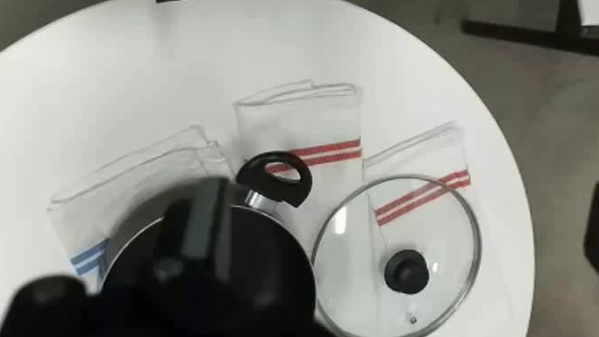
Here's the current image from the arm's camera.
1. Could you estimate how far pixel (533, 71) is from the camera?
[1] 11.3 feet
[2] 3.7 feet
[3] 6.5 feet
3
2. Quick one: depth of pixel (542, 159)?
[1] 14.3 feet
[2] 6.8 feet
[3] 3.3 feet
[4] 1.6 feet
2
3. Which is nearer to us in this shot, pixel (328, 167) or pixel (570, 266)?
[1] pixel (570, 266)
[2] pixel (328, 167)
2
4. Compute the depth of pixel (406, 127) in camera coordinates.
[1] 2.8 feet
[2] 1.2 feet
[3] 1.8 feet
1
